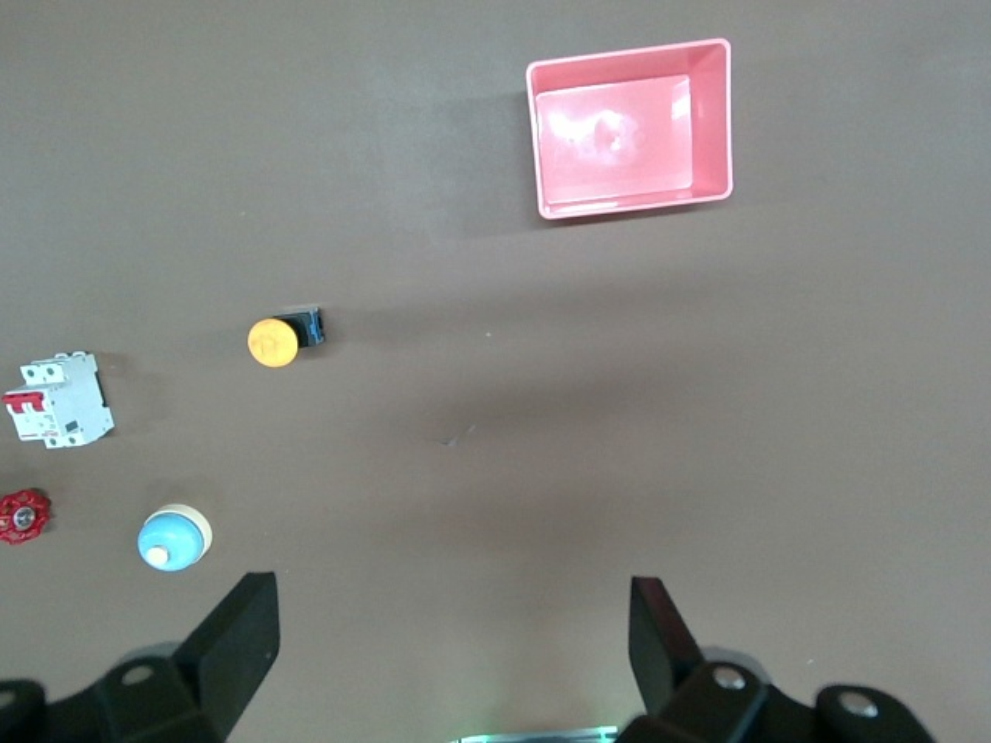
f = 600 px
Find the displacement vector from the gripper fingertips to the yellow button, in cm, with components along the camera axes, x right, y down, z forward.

(-16.7, -8.3, 30.5)

